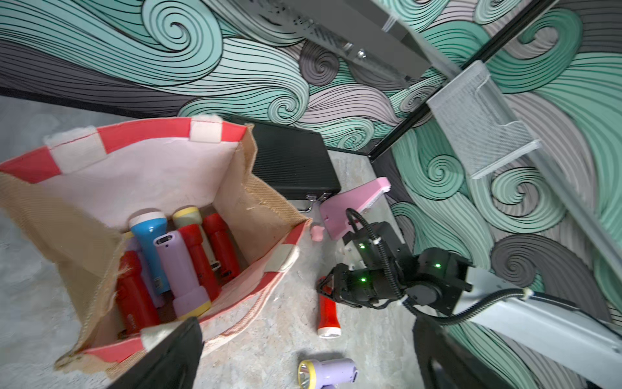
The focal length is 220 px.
Q: My fingers vs the red flashlight @ (191, 232): how far apart, left to right in cm? Digits only. Use signs: + is right.
A: -19
Q: What about the lilac flashlight @ (318, 374), within 23 centimetres of the jaw tips?
A: no
Q: If the end effector travels 20 centimetres straight along where it's pointed, does it stop short of the red flashlight @ (191, 232)?
A: yes
